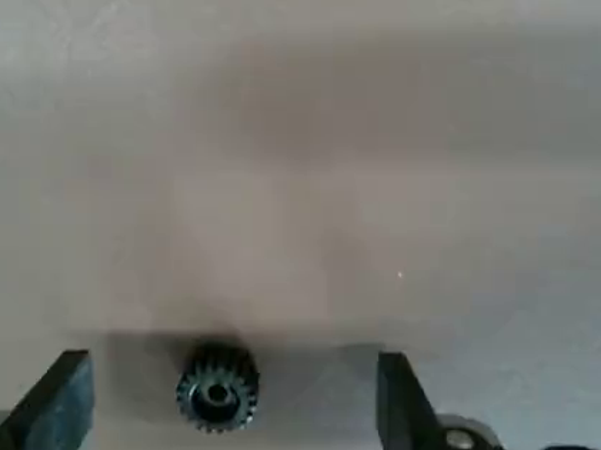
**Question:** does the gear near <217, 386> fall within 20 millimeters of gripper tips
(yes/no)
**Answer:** yes

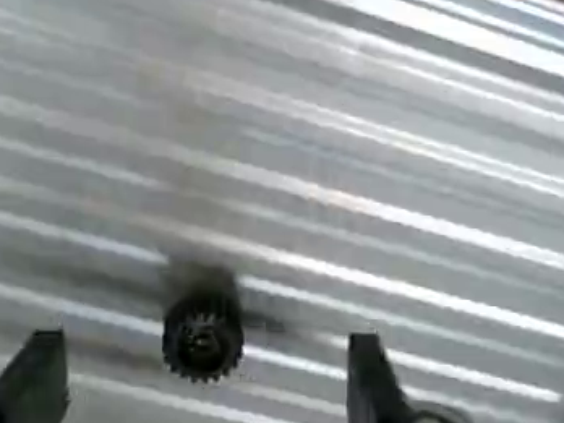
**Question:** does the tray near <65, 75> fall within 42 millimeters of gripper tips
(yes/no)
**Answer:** no

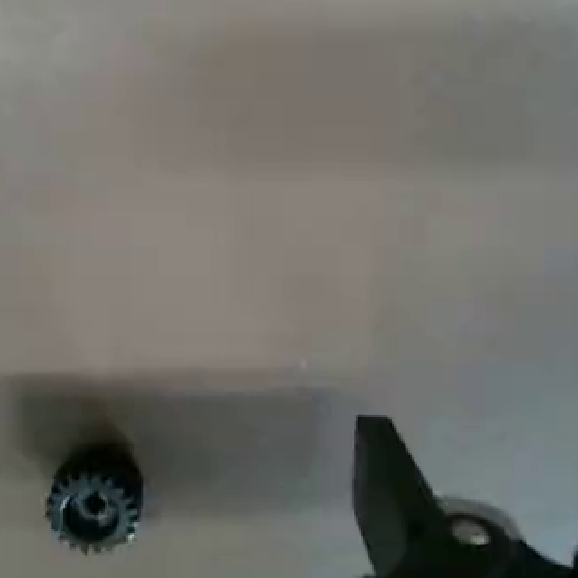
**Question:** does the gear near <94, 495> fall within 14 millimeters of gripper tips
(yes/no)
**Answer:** no

